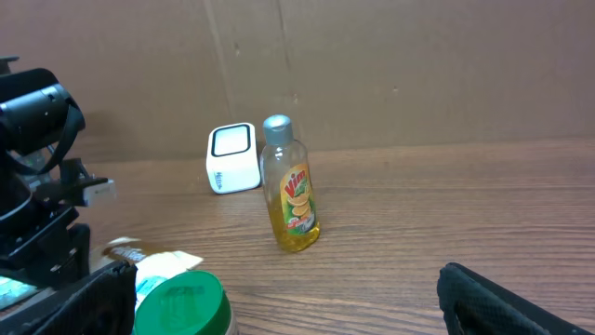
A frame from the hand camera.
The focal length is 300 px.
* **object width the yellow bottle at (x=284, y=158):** 5.5 cm
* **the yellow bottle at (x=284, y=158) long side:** 16.6 cm
